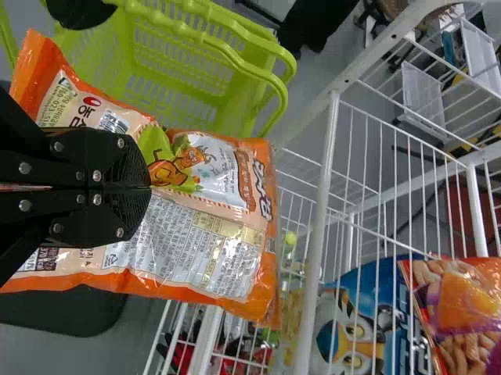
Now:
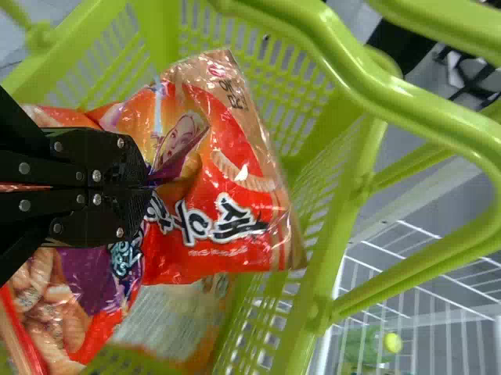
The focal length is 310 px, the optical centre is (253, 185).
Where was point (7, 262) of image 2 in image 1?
on the gripper
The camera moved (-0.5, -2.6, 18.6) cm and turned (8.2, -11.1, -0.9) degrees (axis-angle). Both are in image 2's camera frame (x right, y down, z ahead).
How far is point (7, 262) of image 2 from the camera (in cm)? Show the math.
Same point in image 1: it moves with the camera, so can't triangulate
Estimated depth ≈ 9.4 cm
